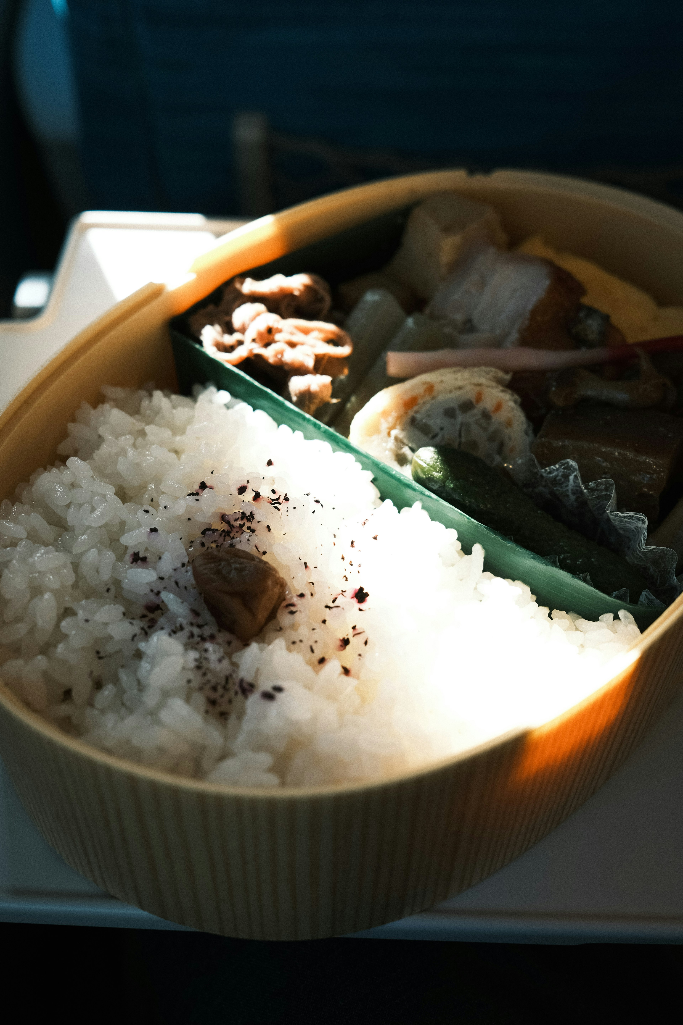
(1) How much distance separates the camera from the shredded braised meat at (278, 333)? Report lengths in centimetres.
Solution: 27.9cm
